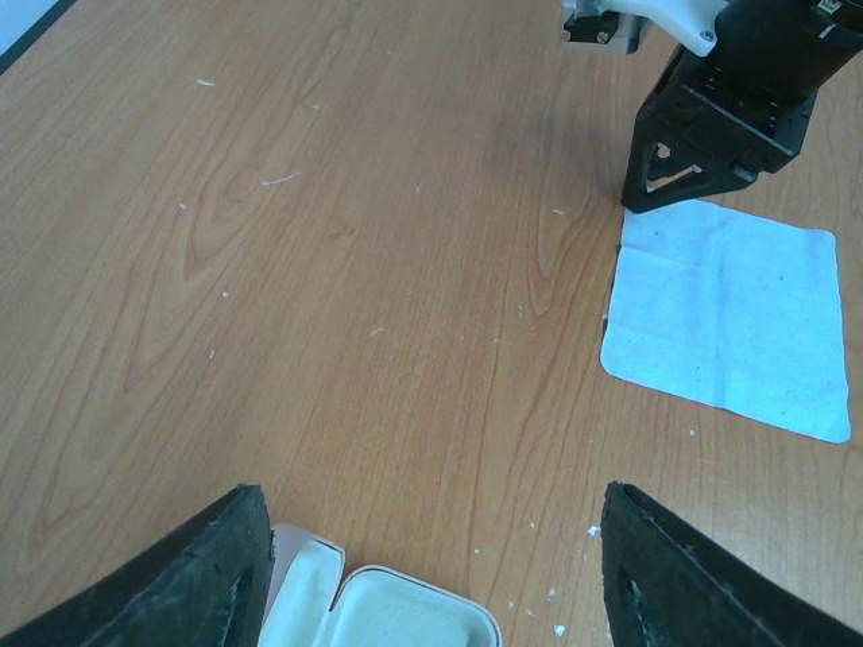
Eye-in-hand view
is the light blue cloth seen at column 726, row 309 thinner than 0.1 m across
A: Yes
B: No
B
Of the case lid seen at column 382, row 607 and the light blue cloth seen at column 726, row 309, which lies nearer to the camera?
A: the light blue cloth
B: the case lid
B
